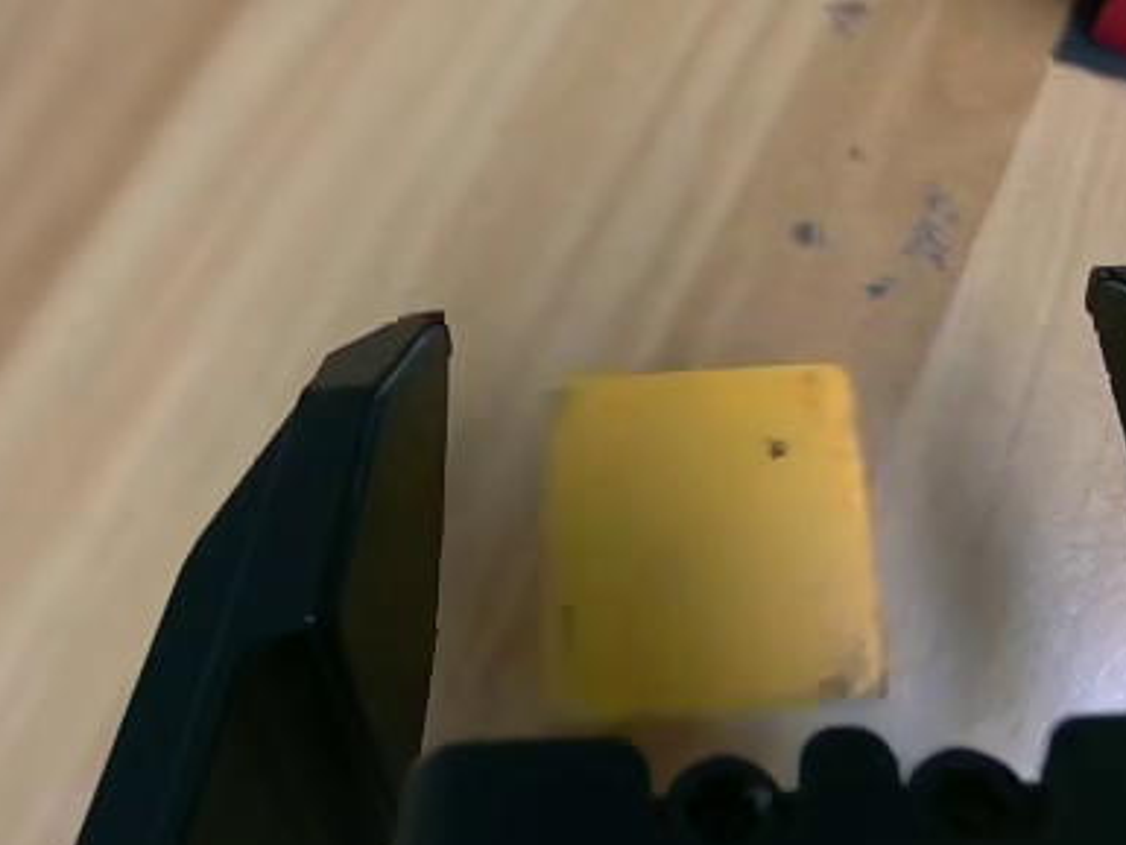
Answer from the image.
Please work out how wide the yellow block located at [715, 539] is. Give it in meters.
About 0.04 m, judging by the image.

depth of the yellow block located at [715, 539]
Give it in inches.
Close to 5 in.

